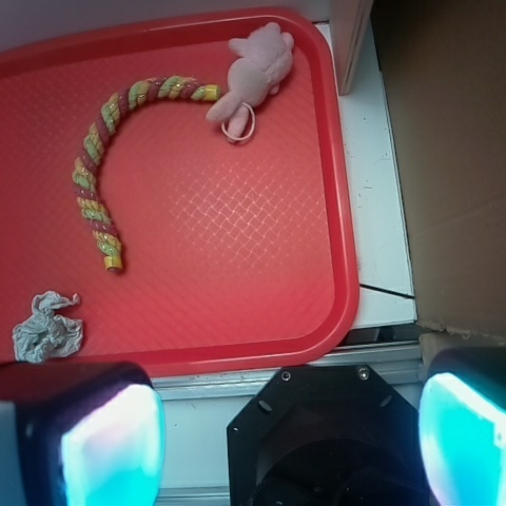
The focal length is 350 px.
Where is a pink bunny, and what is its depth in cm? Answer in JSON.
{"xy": [251, 69], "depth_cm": 28.4}
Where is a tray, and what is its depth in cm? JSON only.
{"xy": [275, 286], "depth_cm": 29.5}
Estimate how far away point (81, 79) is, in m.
0.32
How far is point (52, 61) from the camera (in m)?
0.32
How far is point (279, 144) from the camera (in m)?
0.30
